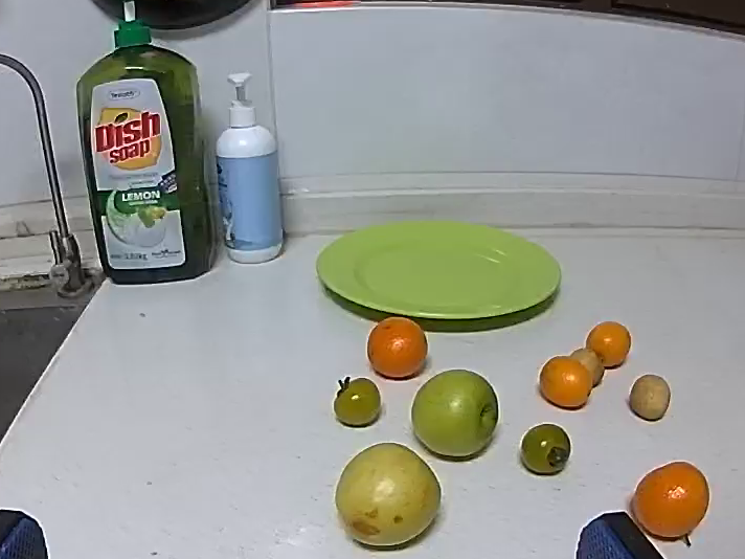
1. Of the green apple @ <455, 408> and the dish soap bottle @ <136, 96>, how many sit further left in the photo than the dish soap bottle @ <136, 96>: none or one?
none
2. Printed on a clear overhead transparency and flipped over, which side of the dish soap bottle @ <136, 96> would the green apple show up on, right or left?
left
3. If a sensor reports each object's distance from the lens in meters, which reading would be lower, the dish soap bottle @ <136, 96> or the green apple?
the green apple
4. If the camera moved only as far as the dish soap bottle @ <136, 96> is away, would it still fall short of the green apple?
no
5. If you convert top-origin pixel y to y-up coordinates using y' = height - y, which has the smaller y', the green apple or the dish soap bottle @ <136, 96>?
the green apple
